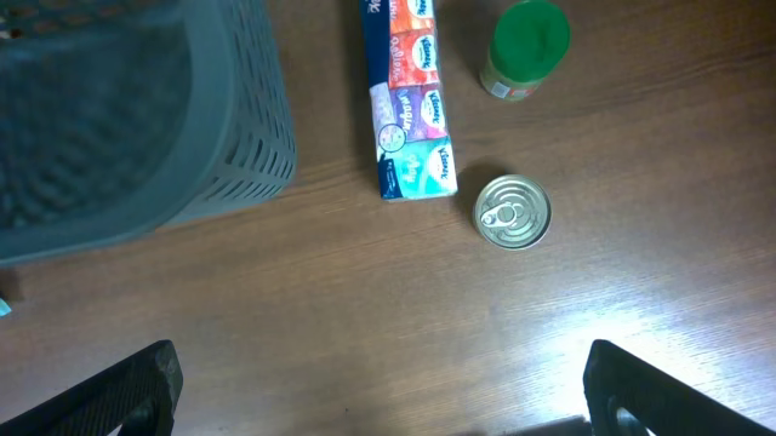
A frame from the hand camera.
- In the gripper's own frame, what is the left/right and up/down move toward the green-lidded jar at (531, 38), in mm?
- right: 128 millimeters / up: 72 millimeters
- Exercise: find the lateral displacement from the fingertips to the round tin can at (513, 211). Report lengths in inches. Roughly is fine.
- right: 5 inches
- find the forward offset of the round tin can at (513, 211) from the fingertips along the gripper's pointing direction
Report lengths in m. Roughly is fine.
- 0.29 meters
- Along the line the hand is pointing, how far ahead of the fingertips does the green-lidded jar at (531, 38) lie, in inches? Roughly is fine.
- 12 inches
